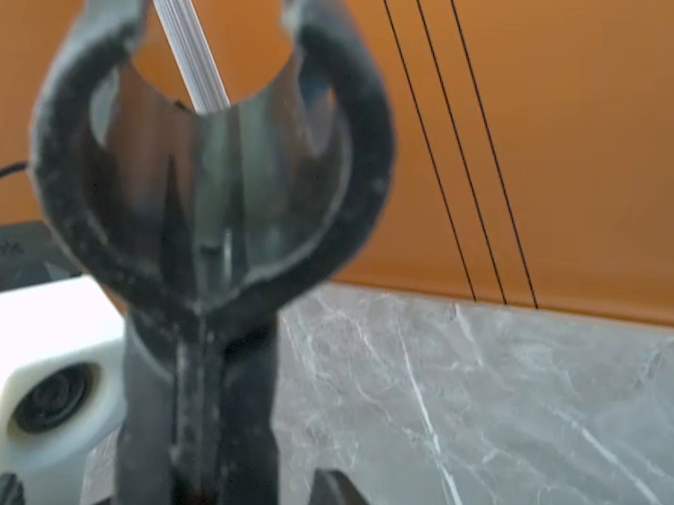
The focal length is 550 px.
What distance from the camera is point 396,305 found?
819mm

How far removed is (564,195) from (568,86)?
0.374 ft

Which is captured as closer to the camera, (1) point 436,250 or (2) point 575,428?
(2) point 575,428

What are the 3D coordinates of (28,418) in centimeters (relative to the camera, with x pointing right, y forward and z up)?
(-6.2, 10.3, -3.2)

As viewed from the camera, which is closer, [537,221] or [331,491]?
[331,491]

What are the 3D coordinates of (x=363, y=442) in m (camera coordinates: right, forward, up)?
(0.017, 0.618, -0.178)

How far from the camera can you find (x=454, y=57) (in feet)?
2.131

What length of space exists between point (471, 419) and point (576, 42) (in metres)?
0.347

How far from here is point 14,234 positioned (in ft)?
0.378

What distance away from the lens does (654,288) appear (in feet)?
2.236

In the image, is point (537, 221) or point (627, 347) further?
point (537, 221)

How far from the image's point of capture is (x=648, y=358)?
2.066 ft

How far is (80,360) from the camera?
10.3 cm

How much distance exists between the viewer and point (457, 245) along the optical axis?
2.578ft

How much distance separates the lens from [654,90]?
57.7 cm

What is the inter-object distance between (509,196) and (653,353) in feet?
0.617

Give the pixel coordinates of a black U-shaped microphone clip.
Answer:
[211,150]

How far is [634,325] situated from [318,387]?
0.324 meters
